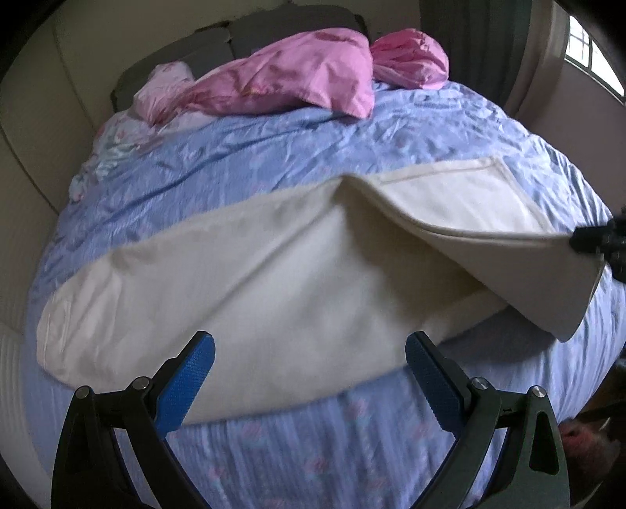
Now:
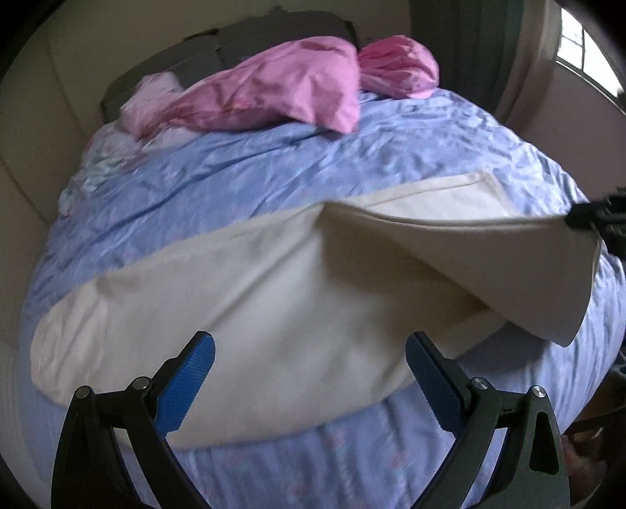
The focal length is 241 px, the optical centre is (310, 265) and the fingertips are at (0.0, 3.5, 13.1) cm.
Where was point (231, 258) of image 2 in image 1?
[253, 227]
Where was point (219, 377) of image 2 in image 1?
[236, 346]
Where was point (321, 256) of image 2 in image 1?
[342, 225]
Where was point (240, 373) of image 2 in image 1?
[259, 340]
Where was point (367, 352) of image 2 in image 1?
[389, 318]
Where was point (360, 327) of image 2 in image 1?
[381, 293]
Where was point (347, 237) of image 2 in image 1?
[366, 209]
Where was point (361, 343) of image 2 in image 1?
[383, 309]
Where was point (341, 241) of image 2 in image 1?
[360, 213]
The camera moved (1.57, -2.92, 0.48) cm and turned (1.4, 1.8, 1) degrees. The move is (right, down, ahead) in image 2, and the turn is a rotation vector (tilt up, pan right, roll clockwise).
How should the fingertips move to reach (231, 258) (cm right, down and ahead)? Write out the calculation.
In image 1: (253, 227)
Lens distortion: small
Without the rotation = (253, 227) rotated by (-1.4, -1.8, -1) degrees = (245, 234)
Parallax in y = 234 - 258 = -24 px
Pixels from centre = 234 - 265 = -31 px
Depth = (focal length · move down - pixels from centre · move ahead) / parallax = (241 · (-2.92) - (-31) · 0.48) / (-24) = (-703.72 - (-14.88)) / (-24) = -688.84 / (-24) = 28.7 cm
Right of the camera ≈ -9.7 cm
Down from the camera ≈ -0.9 cm
Offset = (right, down, depth) - fingertips = (-9.7, -0.9, 28.7) - (0.0, 3.5, 13.1) = (-9.7, -4.4, 15.6) cm
Is that point where the fingertips would close? no
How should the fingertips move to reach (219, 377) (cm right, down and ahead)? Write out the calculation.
In image 1: (236, 346)
Lens distortion: too large to triangulate
Depth by eye ≈ 21.2 cm
Right of the camera ≈ -9.1 cm
Down from the camera ≈ 11.3 cm
Offset = (right, down, depth) - fingertips = (-9.1, 11.3, 21.2) - (0.0, 3.5, 13.1) = (-9.1, 7.8, 8.1) cm
Is that point where the fingertips would close? no
